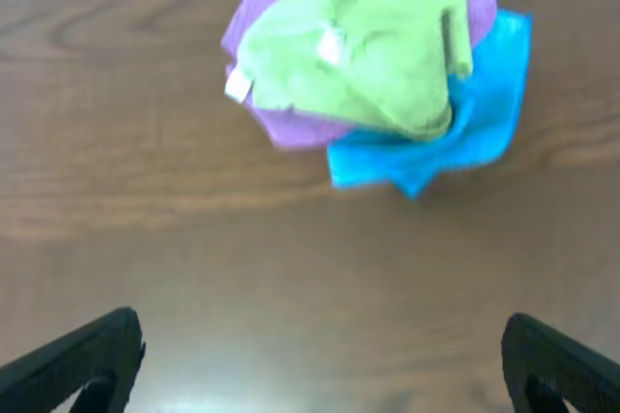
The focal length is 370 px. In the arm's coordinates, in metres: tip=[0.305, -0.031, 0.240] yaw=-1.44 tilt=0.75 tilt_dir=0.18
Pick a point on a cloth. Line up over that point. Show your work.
Cloth: at (373, 158)
Going straight down, the gripper lands at: (331, 332)
Error right in the image: about 0.041 m
Error up in the image: about 0.157 m
Image right, in the arm's axes = (cos(yaw), sin(yaw)) = (cos(-1.44), sin(-1.44)) = (0.130, -0.991)
Image up, in the arm's axes = (-sin(yaw), cos(yaw)) = (0.991, 0.130)
Move = error right * image right + error up * image up = 0.041 * (0.130, -0.991) + 0.157 * (0.991, 0.130) = (0.161, -0.020) m
New position = tip + move = (0.305, -0.031) + (0.161, -0.020) = (0.466, -0.051) m
Distance to move = sqrt(0.161^2 + (-0.020)^2) = 0.162 m
Already lined up (within 0.02 m)? 0.162 >= 0.02, so no
